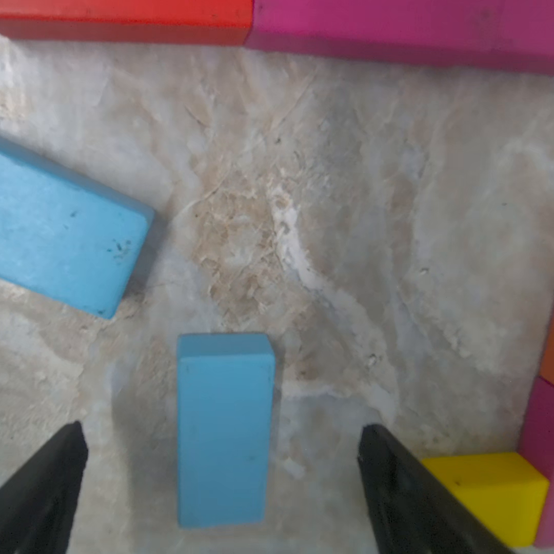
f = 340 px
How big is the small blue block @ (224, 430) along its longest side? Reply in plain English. It measures roughly 61mm.
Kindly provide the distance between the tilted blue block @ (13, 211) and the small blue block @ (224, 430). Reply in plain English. Around 82mm, point to point.
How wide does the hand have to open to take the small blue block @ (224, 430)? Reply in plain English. Maybe 29mm.
